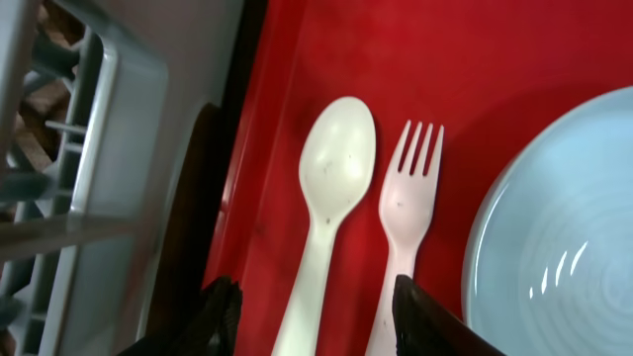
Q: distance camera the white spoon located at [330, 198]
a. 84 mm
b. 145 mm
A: b
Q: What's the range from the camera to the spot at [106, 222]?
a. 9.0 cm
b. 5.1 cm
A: a
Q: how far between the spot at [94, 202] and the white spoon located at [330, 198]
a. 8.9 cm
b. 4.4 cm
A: a
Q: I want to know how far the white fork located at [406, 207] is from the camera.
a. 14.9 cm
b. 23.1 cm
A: a
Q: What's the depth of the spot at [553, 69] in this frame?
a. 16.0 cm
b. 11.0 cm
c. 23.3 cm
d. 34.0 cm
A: a
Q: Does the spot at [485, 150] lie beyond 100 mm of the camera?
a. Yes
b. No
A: a
